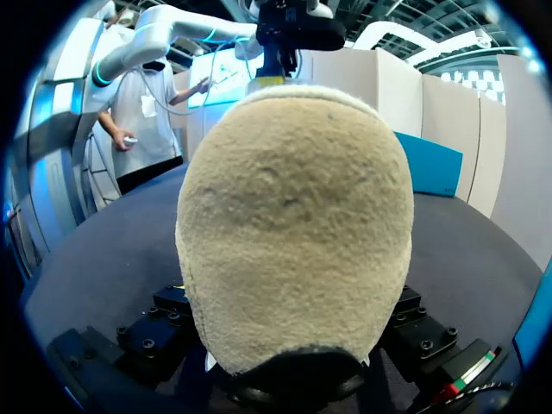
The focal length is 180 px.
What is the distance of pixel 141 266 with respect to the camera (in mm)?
135

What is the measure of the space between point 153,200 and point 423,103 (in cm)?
249.9

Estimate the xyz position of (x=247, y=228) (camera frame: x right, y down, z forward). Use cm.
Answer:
(-1.0, 0.4, 4.6)

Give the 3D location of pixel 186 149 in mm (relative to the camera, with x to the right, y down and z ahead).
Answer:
(-1271, -787, 1936)

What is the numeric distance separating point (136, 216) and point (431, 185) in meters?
0.666

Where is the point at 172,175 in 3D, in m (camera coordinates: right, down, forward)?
(-0.349, -0.112, 0.465)

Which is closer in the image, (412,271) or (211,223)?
(211,223)

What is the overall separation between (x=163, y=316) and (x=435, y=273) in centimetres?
22.6

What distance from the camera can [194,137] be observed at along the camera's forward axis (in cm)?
179.4

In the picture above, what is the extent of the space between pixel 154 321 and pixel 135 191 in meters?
0.449

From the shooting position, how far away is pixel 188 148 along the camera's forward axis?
189.6 centimetres

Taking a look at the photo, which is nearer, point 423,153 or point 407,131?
point 423,153

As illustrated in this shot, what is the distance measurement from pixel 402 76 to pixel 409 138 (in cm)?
178.3

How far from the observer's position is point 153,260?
0.486 feet

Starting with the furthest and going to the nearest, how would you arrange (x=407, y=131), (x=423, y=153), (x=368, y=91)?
(x=407, y=131)
(x=368, y=91)
(x=423, y=153)

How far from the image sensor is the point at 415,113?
1.441 metres

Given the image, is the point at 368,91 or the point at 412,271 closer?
the point at 412,271

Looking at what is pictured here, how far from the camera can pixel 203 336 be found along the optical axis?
0.166ft

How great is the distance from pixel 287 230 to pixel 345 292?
2.4 cm

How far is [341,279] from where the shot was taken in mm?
45

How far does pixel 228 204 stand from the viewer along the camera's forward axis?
46 millimetres

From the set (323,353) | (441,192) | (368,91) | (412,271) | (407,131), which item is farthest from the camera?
(407,131)

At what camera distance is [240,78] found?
4.662ft
